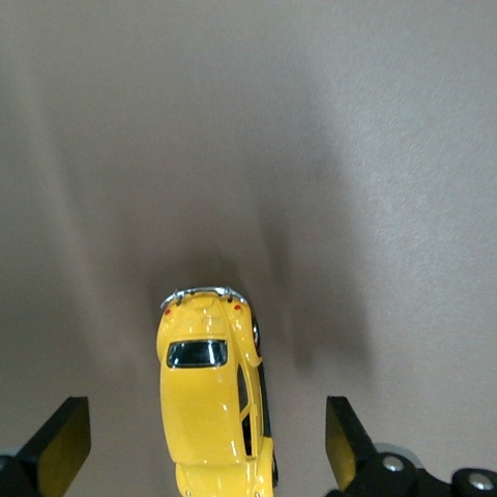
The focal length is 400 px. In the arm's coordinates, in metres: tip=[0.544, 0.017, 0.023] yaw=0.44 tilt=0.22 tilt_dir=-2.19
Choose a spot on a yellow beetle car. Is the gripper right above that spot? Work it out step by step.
Yellow beetle car: at (210, 409)
Going straight down, the gripper lands at: (209, 403)
Gap right in the image ≈ 0.000 m
Gap up in the image ≈ -0.002 m
Image right, in the arm's axes = (cos(yaw), sin(yaw)) = (cos(0.44), sin(0.44)) = (0.905, 0.426)
Image up, in the arm's axes = (-sin(yaw), cos(yaw)) = (-0.426, 0.905)
Move = gap right × image right + gap up × image up = 0.000 × (0.905, 0.426) + (-0.002) × (-0.426, 0.905) = (0.001, -0.002) m
New position = tip + move = (0.544, 0.017) + (0.001, -0.002) = (0.545, 0.015) m
Length of the move = √(0.001² + (-0.002)²) = 0.002 m
Lined up (within 0.02 m)? 0.002 < 0.02, so yes
